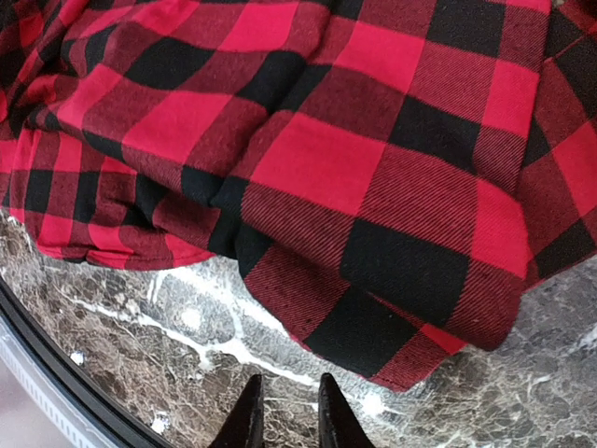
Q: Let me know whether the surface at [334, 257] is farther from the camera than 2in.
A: yes
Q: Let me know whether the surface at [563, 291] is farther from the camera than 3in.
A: yes
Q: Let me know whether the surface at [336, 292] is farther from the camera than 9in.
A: no
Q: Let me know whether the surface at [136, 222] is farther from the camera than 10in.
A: no
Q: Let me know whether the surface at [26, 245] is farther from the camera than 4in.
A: yes
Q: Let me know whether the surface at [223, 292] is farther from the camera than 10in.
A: no
